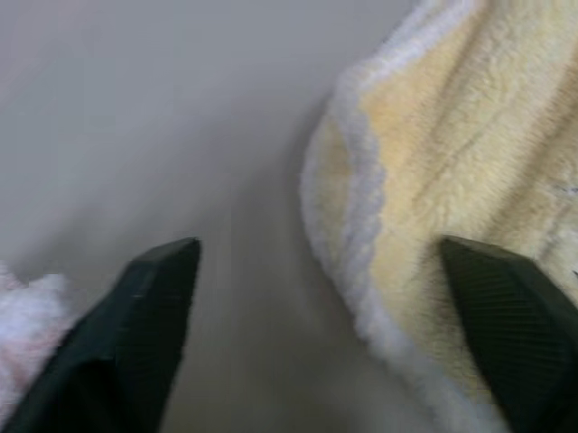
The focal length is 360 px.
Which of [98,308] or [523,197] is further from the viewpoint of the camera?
[523,197]

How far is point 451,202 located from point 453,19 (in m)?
0.06

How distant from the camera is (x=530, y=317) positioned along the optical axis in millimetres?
65

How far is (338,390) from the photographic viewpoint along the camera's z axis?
0.307 feet

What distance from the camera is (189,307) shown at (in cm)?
9.3

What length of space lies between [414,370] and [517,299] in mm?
34

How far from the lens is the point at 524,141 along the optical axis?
0.310ft

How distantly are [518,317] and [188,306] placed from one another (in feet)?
0.24

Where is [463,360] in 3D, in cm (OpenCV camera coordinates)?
(4.2, 3.5, 8.6)

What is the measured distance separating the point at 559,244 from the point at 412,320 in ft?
0.13

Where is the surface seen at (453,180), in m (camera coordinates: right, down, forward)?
(0.044, -0.010, 0.096)

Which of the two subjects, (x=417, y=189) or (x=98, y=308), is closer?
(x=98, y=308)

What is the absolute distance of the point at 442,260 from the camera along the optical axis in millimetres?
95

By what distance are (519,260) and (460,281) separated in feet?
0.05

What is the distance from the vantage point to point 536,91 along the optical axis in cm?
9.4

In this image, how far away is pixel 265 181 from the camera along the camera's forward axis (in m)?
0.13

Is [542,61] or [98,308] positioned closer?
[98,308]

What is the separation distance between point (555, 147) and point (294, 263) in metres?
0.08

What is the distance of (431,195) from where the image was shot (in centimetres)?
9.7

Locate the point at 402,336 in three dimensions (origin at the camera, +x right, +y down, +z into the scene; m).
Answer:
(0.029, 0.031, 0.092)

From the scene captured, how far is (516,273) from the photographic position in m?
0.07
